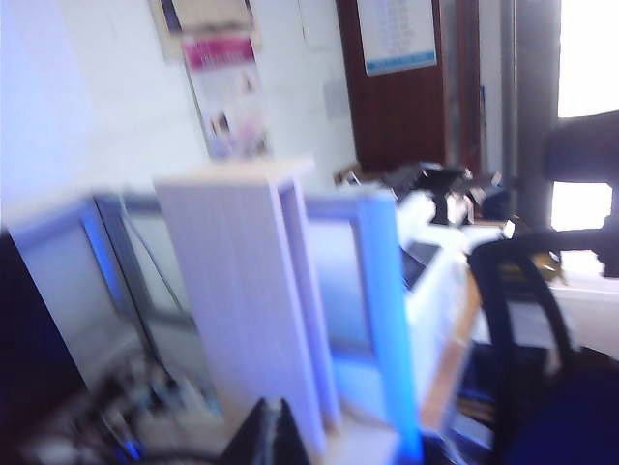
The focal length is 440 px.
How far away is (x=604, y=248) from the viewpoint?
82.7cm

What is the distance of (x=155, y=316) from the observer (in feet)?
3.295

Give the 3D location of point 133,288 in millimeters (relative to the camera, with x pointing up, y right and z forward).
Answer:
(-123, -416, 997)

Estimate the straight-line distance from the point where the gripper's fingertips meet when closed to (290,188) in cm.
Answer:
50.1

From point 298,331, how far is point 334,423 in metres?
0.230

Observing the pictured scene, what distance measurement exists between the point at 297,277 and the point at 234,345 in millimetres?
168

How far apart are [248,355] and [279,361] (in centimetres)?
5.8

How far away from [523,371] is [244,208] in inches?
24.76

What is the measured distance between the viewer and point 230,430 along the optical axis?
0.788m

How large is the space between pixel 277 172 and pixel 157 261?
1.640ft

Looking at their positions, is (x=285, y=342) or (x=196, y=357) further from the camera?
(x=196, y=357)

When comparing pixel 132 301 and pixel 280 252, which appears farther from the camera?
pixel 132 301

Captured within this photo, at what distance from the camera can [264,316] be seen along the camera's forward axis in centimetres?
64.1

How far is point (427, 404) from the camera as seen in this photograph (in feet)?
2.861

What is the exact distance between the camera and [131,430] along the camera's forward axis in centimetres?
83.3

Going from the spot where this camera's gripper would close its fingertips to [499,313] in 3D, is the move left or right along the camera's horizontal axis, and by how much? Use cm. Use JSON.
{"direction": "right", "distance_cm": 35.5}

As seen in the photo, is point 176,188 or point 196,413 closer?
point 176,188

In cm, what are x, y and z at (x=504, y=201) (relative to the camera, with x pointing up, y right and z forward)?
(11.2, 63.9, 151.0)

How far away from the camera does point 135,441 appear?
81.5cm

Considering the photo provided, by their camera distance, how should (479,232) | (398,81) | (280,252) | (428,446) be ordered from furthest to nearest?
(398,81)
(479,232)
(428,446)
(280,252)

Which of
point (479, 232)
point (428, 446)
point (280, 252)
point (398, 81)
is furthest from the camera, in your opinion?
point (398, 81)

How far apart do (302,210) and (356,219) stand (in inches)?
3.42

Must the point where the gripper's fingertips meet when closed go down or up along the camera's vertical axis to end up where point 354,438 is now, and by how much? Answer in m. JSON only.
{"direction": "down", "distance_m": 0.319}

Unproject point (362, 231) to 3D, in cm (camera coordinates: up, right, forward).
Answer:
(0.4, 6.4, 63.3)

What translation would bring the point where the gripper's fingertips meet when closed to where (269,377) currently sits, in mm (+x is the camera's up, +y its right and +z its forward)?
(-185, -66, 589)

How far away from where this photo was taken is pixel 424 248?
1009 millimetres

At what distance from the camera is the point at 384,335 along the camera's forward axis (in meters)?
0.690
